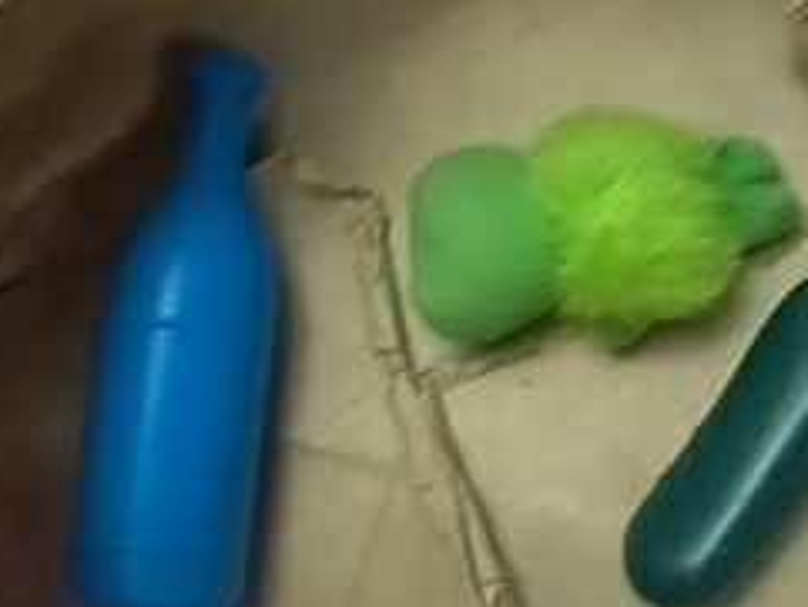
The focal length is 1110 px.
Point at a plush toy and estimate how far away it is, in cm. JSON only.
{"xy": [615, 226], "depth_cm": 19.9}
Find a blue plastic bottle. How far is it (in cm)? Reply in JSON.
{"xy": [176, 420], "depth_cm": 20.3}
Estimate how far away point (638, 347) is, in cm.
22.7
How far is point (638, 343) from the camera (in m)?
0.227
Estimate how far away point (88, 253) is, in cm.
23.6
